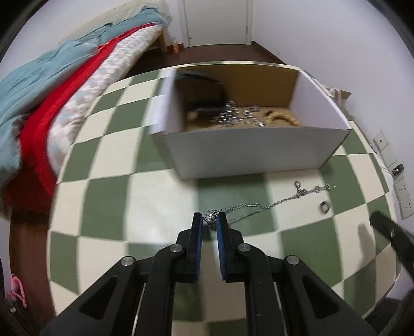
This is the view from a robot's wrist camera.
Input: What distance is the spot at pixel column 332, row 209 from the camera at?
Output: roughly 0.135 metres
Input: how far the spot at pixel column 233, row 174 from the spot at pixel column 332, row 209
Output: roughly 0.122 metres
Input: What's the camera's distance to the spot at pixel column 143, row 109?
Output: roughly 0.230 metres
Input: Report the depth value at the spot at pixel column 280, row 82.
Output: roughly 0.176 metres
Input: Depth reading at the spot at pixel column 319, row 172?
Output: roughly 0.158 metres
